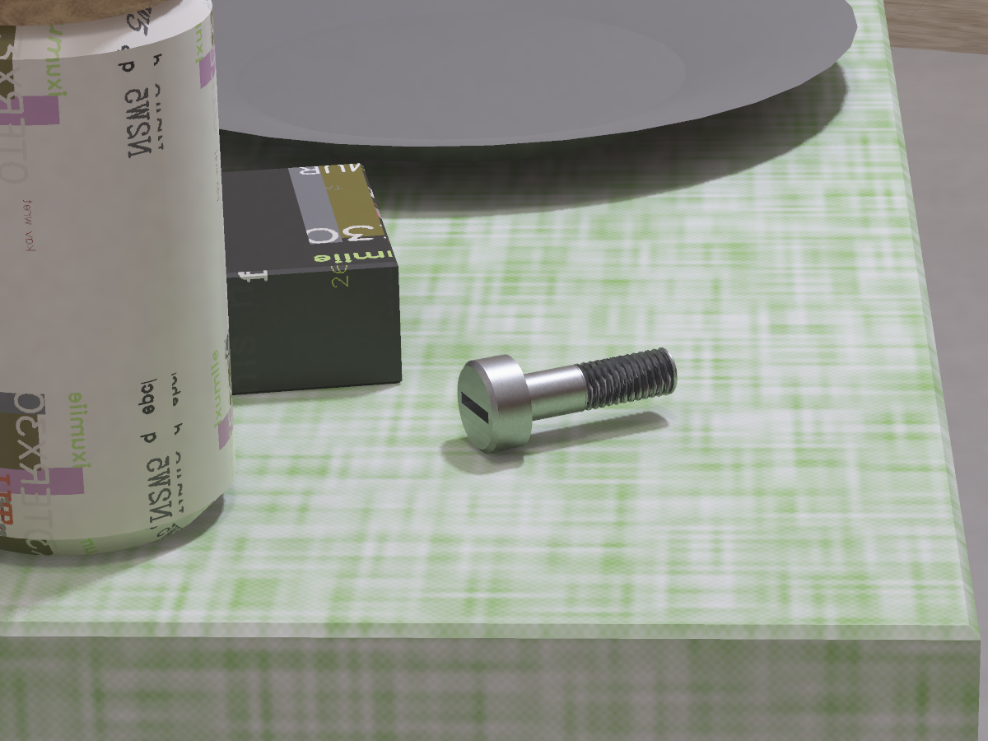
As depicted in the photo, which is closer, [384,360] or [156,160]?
[156,160]

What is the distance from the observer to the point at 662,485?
74.3cm

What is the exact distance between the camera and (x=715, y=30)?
3.305 feet

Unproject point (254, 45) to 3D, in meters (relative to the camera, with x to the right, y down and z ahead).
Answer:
(-0.064, -0.087, 1.016)

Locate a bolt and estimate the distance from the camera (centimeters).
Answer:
[529,398], 75.2 centimeters

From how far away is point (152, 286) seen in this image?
27.50 inches

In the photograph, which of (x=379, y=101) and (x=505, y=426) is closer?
(x=505, y=426)

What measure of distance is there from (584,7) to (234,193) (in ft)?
0.764

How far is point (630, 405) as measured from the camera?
783 millimetres

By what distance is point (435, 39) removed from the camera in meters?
1.022

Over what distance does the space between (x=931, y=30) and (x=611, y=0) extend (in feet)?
9.291

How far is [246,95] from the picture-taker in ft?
3.207

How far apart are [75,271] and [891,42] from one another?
321.2 centimetres

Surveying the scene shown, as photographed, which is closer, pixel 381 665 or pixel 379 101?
pixel 381 665

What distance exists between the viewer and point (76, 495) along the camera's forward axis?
2.318 ft

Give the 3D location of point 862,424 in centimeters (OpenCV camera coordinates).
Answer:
(7.5, 1.1, 77.0)

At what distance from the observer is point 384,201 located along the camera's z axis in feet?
2.980

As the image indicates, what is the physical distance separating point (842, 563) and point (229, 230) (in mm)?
172
